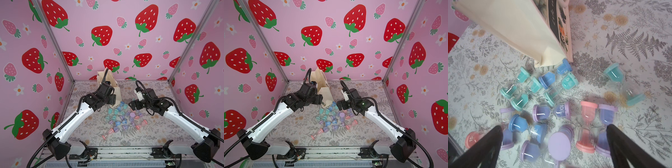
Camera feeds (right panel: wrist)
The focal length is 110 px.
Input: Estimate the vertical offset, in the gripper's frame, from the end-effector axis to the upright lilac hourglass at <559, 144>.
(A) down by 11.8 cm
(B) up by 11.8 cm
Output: (A) down by 11.8 cm
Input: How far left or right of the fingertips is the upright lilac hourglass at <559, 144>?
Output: Right by 0.9 cm.
